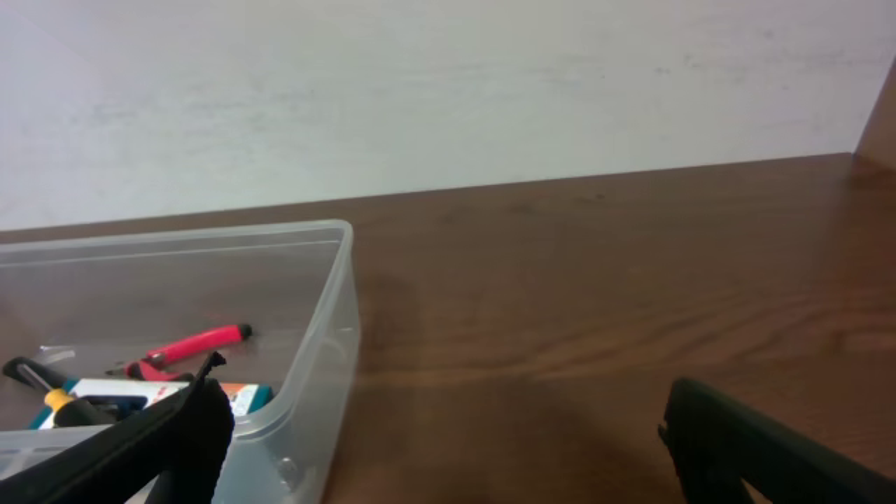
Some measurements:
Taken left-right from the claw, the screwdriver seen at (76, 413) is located 211 millimeters left.
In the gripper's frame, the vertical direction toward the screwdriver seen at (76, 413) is down.
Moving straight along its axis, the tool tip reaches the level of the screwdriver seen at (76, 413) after 122 millimeters.
